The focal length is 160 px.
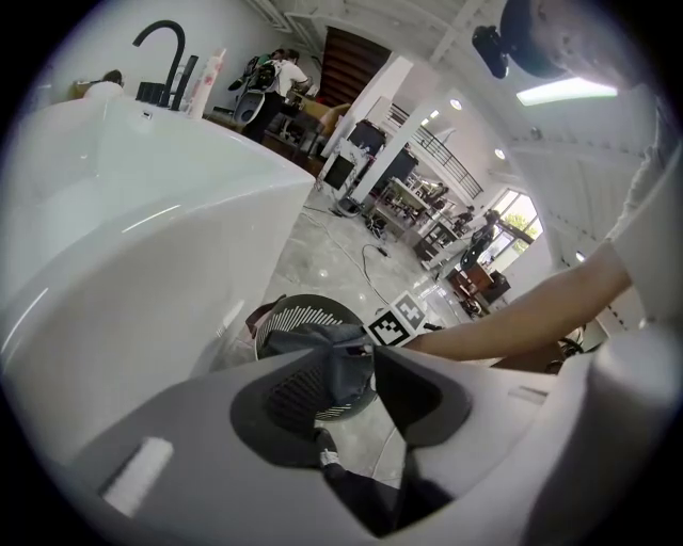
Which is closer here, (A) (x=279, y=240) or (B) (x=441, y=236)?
(A) (x=279, y=240)

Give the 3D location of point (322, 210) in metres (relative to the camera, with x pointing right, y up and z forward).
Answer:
(-0.245, 0.670, 1.697)

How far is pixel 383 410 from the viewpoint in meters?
0.597

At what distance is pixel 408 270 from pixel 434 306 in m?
0.559

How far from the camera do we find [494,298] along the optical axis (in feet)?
11.662

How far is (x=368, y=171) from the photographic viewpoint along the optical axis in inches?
88.09

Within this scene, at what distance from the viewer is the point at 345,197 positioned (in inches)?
83.66

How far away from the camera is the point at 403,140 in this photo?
1.922 m

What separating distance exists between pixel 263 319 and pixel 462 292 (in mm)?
3836

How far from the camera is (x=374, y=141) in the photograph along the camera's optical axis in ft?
7.021

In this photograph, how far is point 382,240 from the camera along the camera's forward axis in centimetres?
218.5

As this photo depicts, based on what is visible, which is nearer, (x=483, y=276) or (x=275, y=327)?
(x=275, y=327)

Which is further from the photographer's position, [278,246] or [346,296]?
[346,296]

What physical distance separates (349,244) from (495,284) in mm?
4656

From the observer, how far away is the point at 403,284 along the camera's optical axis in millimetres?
1628

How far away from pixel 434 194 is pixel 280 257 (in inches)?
132.86

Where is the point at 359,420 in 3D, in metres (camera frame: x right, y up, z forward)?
(0.057, -0.608, 0.514)

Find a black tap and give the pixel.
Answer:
[180,48]
